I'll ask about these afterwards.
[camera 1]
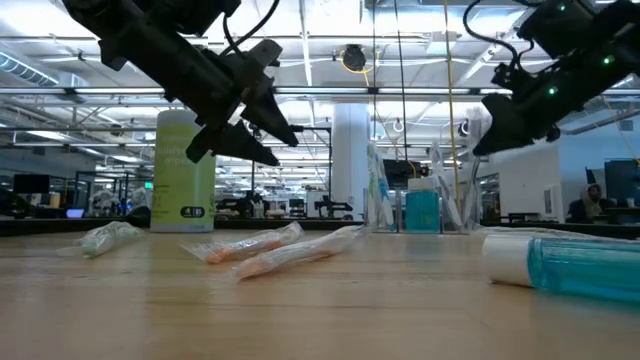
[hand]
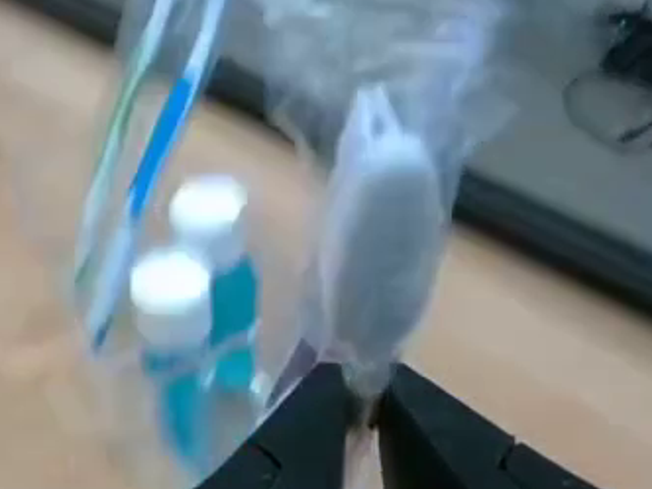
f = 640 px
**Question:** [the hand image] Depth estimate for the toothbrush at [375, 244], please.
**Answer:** ~9.1 centimetres

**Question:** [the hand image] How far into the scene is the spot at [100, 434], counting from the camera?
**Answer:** ~24.3 centimetres

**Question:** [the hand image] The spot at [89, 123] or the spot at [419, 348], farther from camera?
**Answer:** the spot at [89, 123]

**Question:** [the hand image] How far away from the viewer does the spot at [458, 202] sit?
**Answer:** ~34.2 centimetres

